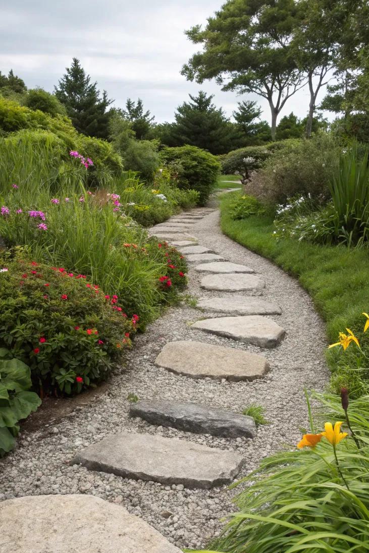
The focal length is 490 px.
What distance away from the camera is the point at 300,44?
647 inches

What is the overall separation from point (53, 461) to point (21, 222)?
2.46 m

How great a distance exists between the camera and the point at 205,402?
2.93 m

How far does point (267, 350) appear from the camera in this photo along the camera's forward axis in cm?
379

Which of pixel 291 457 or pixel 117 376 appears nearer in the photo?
pixel 291 457

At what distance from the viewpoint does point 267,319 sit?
14.3 ft

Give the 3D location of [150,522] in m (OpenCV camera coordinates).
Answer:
(-0.14, 0.97, 1.88)

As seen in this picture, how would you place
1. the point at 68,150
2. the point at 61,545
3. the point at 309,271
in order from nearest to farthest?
the point at 61,545 → the point at 309,271 → the point at 68,150

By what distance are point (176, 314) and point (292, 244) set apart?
264cm

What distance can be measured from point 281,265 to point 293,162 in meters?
2.57

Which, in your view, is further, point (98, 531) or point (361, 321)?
point (361, 321)

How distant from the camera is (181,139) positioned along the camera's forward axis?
2175cm

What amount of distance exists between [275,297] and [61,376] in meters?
2.89

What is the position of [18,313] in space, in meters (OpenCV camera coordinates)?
(-0.98, 0.22, 2.91)

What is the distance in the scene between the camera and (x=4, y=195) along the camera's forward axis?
5072 millimetres

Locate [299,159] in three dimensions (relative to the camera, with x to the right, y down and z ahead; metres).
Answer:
(1.85, -1.86, 8.08)

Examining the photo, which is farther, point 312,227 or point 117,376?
point 312,227

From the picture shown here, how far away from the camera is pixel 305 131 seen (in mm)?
25637

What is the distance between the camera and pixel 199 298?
5126mm

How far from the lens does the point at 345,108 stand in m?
10.3

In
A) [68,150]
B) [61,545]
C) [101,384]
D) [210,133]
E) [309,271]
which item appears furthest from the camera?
[210,133]

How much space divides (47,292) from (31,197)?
6.90 ft

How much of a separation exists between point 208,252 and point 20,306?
14.9ft
